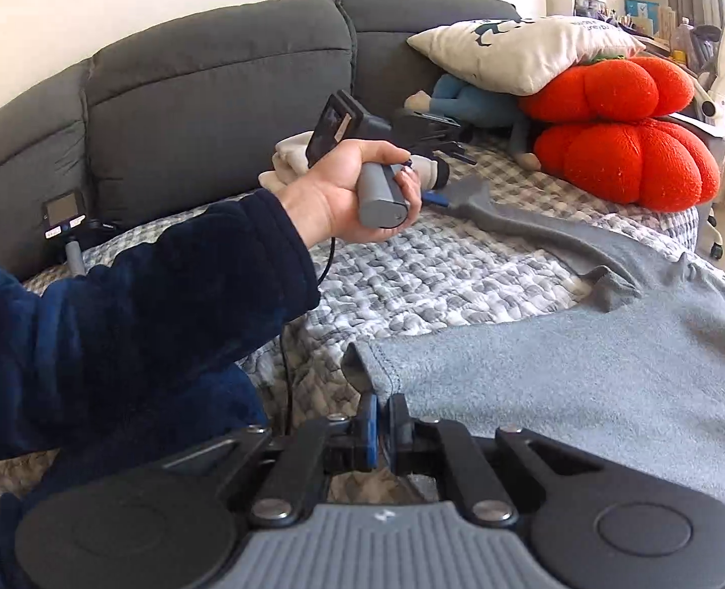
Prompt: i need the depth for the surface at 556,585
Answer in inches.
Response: ~1.3 inches

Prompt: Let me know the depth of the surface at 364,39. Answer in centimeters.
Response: ~59.5 centimeters

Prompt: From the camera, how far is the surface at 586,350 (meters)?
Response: ~0.215 meters

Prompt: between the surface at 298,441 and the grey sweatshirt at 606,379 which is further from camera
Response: the grey sweatshirt at 606,379

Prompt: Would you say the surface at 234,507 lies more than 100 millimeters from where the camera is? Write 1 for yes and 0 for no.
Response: 0

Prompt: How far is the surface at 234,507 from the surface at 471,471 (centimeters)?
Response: ~4.8 centimeters

